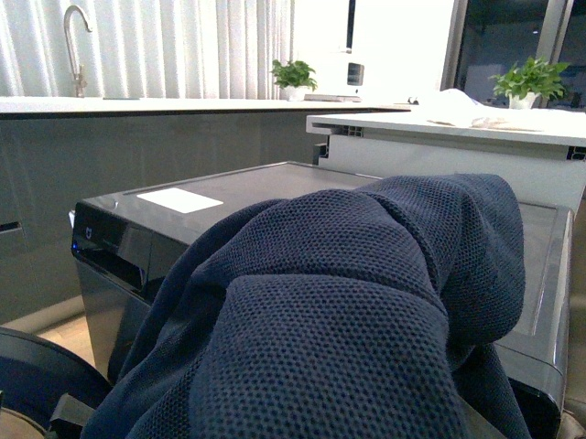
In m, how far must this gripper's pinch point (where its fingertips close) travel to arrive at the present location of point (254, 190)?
0.549

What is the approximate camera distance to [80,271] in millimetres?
553

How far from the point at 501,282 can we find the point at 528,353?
0.640 ft

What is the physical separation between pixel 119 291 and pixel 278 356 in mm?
491

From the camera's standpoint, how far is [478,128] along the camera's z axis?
69.4cm

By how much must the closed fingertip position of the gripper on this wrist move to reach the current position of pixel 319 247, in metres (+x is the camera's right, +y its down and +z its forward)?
(-0.003, -0.018, -0.033)

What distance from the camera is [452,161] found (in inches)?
28.90

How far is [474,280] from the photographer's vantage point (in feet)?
0.272

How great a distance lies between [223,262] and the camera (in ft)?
0.255

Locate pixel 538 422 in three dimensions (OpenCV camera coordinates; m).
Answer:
(0.139, 0.112, 0.204)

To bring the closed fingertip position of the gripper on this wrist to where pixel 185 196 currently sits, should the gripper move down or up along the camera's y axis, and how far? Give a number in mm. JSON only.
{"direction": "up", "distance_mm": 67}

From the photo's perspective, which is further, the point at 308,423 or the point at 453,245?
the point at 453,245

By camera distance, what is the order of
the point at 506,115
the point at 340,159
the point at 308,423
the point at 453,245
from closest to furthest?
the point at 308,423, the point at 453,245, the point at 506,115, the point at 340,159

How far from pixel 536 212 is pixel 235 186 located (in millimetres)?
503

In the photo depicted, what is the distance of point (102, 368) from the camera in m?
0.601

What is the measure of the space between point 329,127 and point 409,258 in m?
0.857

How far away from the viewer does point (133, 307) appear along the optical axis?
47.3 cm

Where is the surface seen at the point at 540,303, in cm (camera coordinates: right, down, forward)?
(21.0, 6.8, 30.7)

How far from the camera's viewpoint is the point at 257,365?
5.9cm

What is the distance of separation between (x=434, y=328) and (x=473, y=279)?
0.092 ft

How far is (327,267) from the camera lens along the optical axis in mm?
65

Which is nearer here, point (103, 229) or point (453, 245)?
point (453, 245)

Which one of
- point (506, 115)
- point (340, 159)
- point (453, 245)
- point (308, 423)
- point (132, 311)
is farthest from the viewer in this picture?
point (340, 159)

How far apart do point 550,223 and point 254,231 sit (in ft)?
1.977

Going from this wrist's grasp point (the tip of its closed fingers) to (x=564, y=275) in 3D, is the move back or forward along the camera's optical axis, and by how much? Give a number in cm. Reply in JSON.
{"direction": "forward", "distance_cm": 27.0}

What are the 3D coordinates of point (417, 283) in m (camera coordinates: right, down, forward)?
(0.022, 0.010, 0.064)

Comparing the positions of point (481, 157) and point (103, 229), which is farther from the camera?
point (481, 157)
